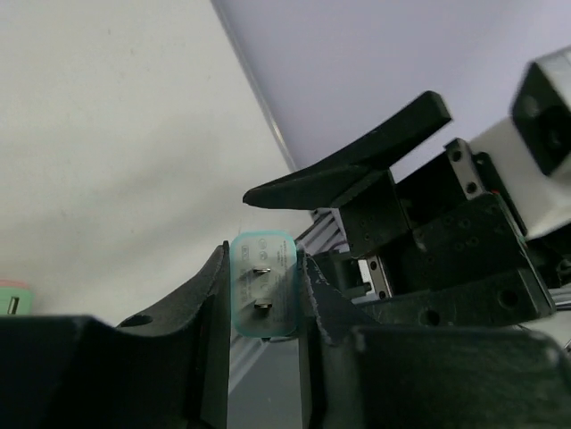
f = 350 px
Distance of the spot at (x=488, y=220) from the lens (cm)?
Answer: 16.8 centimeters.
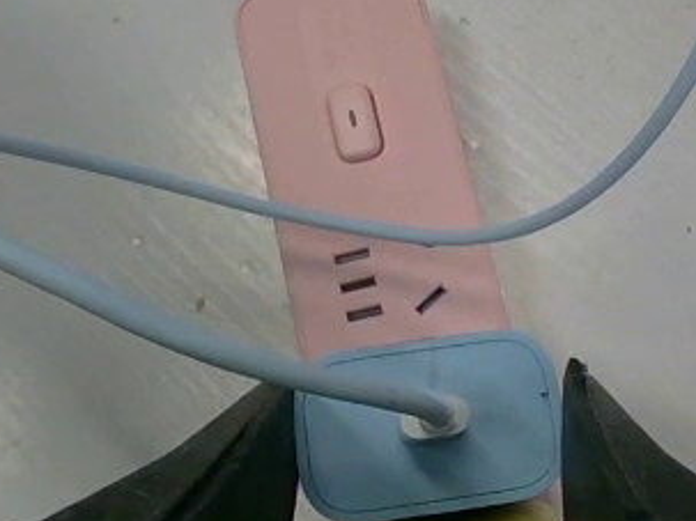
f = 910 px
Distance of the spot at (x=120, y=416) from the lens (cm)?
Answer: 21.6 centimeters.
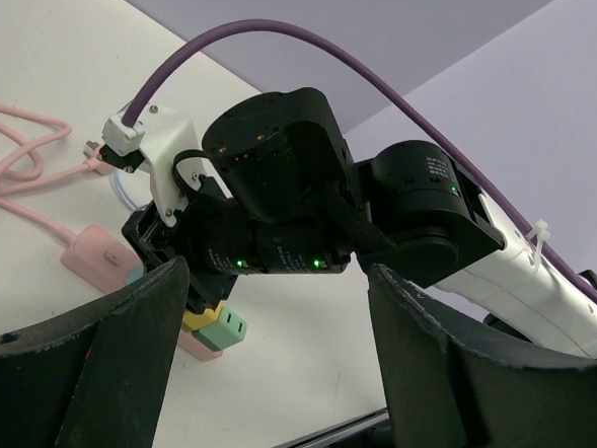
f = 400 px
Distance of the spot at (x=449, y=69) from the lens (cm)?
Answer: 98.4 centimeters.
